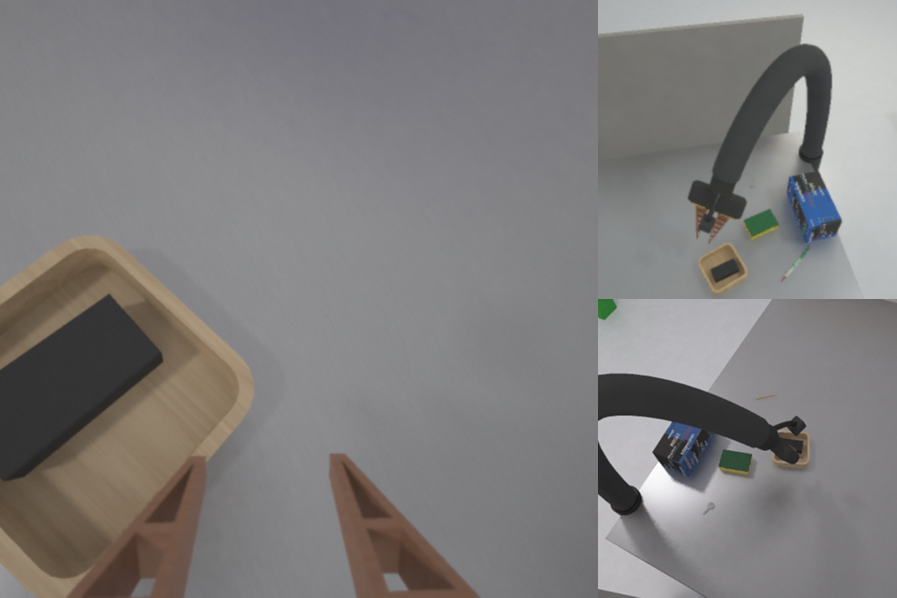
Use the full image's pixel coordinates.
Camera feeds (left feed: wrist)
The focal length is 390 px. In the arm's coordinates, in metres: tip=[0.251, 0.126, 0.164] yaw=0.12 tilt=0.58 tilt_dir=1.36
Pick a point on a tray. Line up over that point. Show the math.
Tray: pixel (102, 457)
Where the gripper would land: (223, 455)
Gap right in the image ≈ -0.054 m
Gap up in the image ≈ 0.001 m
Image right, in the arm's axes = (cos(yaw), sin(yaw)) = (cos(0.12), sin(0.12)) = (0.993, 0.120)
Image up, in the arm's axes = (-sin(yaw), cos(yaw)) = (-0.120, 0.993)
Move = gap right · image right + gap up · image up = -0.054 · (0.993, 0.120) + 0.001 · (-0.120, 0.993) = (-0.054, -0.005) m
Goal = tip + move = (0.251, 0.126) + (-0.054, -0.005) = (0.197, 0.121) m
Length of the move = √((-0.054)² + (-0.005)²) = 0.054 m
Lined up before moving (within 0.02 m)? 0.054 ≥ 0.02, so no
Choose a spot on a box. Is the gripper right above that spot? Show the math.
Box: pixel (55, 389)
Where the gripper would land: (223, 455)
Gap right in the image ≈ -0.071 m
Gap up in the image ≈ 0.027 m
Image right, in the arm's axes = (cos(yaw), sin(yaw)) = (cos(0.12), sin(0.12)) = (0.993, 0.120)
Image up, in the arm's axes = (-sin(yaw), cos(yaw)) = (-0.120, 0.993)
Move = gap right · image right + gap up · image up = -0.071 · (0.993, 0.120) + 0.027 · (-0.120, 0.993) = (-0.074, 0.018) m
Goal = tip + move = (0.251, 0.126) + (-0.074, 0.018) = (0.177, 0.144) m
Length of the move = √((-0.074)² + 0.018²) = 0.076 m
Lined up (within 0.02 m)? 0.076 ≥ 0.02, so no
